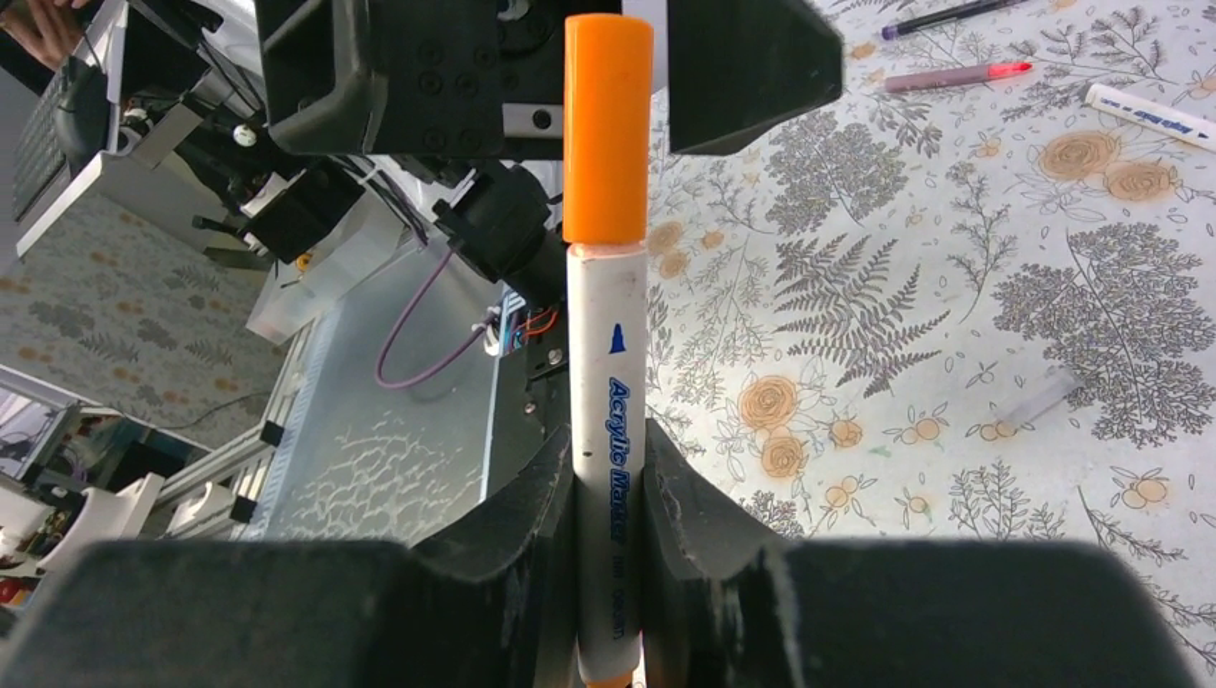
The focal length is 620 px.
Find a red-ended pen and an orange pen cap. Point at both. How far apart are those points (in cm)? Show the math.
Red-ended pen: pixel (968, 75), depth ≈ 44.9 cm
Orange pen cap: pixel (610, 39), depth ≈ 8.0 cm
Difference in the image plane ≈ 30.6 cm
Depth difference = 44.9 − 8.0 = 36.9 cm
Total distance = √(difference in the image plane² + depth difference²) = √(30.6² + 36.9²) = 47.9 cm
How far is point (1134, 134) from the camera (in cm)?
35.6
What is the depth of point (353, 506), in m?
0.611
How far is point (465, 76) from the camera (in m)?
0.173
